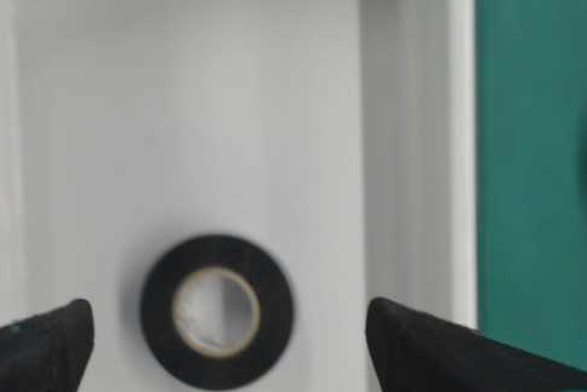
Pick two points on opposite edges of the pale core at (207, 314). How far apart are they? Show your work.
Real size: about 3.5 cm
Edge pixels: (179, 329), (251, 293)
Size in pixels = sqrt((251 - 179)^2 + (329 - 293)^2) = 80 px
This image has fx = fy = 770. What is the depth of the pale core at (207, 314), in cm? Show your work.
Distance = focal length * real size / size in pixels = 770 * 3.5 / 80 = 33.7 cm
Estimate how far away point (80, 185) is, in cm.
34.7
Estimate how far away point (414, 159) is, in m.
0.318
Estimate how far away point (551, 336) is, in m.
0.311
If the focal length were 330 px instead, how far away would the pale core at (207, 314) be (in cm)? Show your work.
Distance = focal length * real size / size in pixels = 330 * 3.5 / 80 = 14.4 cm
